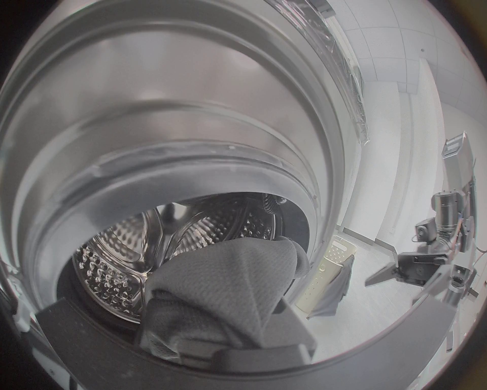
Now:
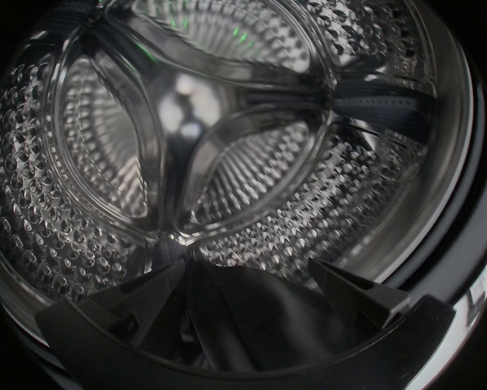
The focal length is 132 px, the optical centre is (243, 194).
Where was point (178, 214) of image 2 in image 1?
[161, 260]
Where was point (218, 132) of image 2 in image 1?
[186, 221]
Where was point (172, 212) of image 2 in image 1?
[158, 259]
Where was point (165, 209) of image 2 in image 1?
[155, 257]
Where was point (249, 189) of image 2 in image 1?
[203, 243]
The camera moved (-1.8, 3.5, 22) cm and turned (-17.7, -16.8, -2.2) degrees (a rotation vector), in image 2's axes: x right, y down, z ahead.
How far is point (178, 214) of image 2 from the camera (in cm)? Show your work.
In image 1: (161, 260)
Lens distortion: too large to triangulate
Depth ≈ 23.9 cm
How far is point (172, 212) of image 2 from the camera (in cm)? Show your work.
In image 1: (158, 259)
Lens distortion: too large to triangulate
Depth ≈ 22.6 cm
